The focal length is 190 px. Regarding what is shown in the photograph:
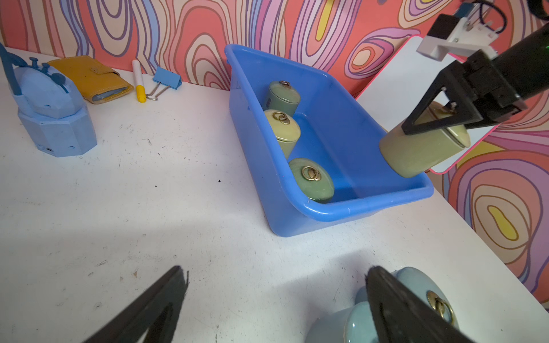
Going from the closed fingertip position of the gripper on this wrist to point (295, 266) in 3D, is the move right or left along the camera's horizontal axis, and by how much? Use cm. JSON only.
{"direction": "right", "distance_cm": 2.9}

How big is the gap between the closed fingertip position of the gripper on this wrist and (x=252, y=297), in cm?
17.6

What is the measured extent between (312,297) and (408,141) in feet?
0.837

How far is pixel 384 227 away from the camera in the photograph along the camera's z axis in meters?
0.412

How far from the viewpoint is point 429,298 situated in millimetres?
220

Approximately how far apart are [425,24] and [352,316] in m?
0.847

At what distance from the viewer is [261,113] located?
0.890 feet

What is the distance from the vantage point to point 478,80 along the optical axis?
215 mm

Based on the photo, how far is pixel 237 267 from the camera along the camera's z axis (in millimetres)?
253

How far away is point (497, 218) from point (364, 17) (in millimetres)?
674

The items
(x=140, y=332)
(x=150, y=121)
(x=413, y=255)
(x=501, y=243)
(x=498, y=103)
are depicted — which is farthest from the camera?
(x=501, y=243)

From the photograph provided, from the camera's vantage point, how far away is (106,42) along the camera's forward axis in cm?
40.1

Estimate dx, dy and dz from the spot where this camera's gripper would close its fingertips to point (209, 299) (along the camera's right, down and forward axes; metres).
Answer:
(-0.076, 0.090, 0.125)

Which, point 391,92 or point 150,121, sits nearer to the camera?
point 150,121

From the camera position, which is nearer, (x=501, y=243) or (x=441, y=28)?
(x=441, y=28)

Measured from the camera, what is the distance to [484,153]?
0.581 meters

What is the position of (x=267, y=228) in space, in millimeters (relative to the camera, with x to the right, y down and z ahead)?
(-13, 89, 306)

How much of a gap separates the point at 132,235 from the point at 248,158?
0.662ft

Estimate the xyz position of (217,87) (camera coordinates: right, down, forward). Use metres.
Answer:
(-0.165, -0.216, 0.545)

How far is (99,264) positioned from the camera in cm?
20.4

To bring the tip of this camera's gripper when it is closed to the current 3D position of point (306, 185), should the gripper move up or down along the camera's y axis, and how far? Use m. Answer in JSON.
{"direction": "up", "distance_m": 0.029}

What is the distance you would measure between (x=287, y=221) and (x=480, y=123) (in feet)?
0.901

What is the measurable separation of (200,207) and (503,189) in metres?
0.810

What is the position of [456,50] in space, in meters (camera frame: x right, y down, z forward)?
(0.247, -0.151, 0.262)

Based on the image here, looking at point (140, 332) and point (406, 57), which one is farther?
point (406, 57)

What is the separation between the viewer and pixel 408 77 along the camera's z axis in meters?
0.620

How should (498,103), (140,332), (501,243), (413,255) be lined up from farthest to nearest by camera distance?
(501,243), (413,255), (498,103), (140,332)
